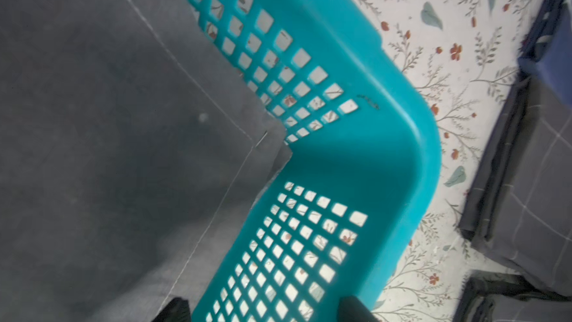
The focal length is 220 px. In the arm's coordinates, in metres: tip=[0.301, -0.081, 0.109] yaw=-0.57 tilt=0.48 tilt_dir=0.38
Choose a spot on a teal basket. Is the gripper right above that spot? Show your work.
Teal basket: pixel (335, 118)
Where the gripper would land: (232, 247)
Gap right in the picture ≈ 0.049 m
Gap up in the picture ≈ 0.083 m
Picture right, in the arm's axes = (cos(yaw), sin(yaw)) = (cos(-0.57), sin(-0.57)) = (0.842, -0.540)
Picture up, in the arm's axes = (-sin(yaw), cos(yaw)) = (0.540, 0.842)
Move = gap right × picture right + gap up × picture up = 0.049 × (0.842, -0.540) + 0.083 × (0.540, 0.842) = (0.086, 0.043) m
Goal = tip + move = (0.301, -0.081) + (0.086, 0.043) = (0.387, -0.038) m
Distance to move = √(0.086² + 0.043²) = 0.096 m
Lined up (within 0.02 m)? 0.096 ≥ 0.02, so no
